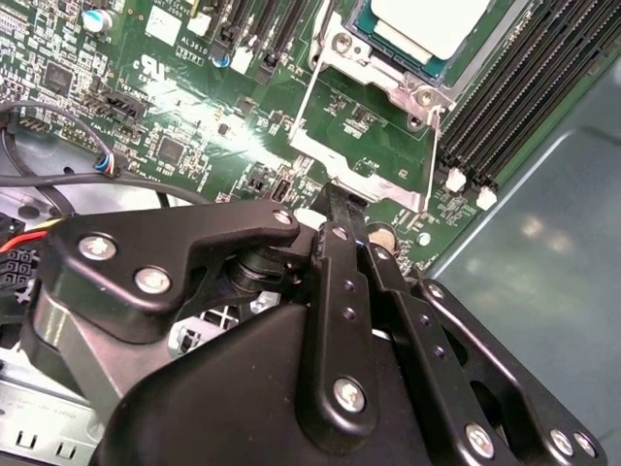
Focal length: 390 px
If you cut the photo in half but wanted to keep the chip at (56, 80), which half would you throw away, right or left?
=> Right
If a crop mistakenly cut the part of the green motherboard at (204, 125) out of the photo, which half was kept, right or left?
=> Right
